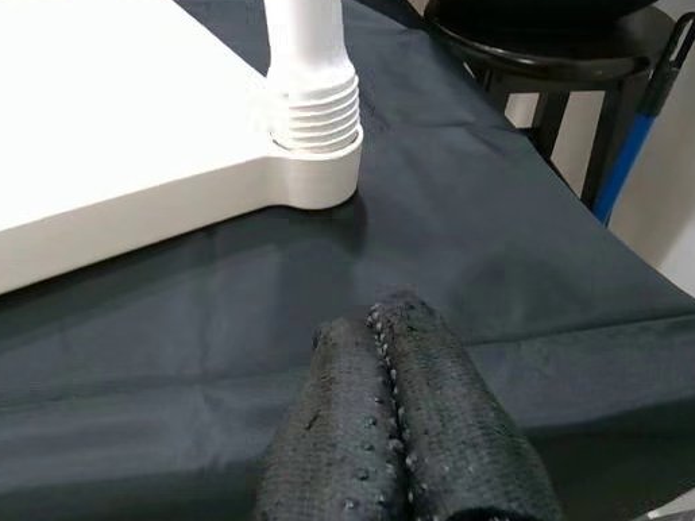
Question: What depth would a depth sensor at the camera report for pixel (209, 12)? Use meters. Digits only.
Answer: 0.564

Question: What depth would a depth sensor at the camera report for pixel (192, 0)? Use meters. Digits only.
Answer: 0.585

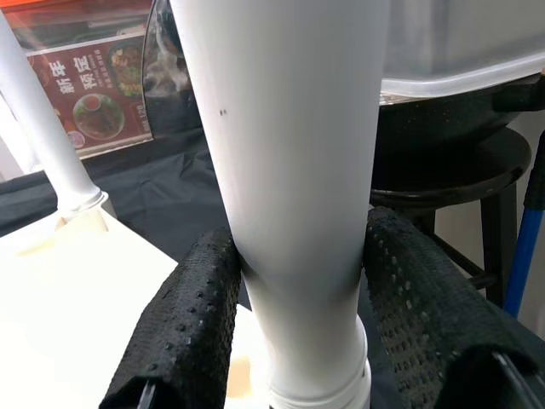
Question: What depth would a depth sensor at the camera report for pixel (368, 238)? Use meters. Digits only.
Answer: 0.085

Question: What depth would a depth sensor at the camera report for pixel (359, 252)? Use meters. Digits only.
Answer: 0.085

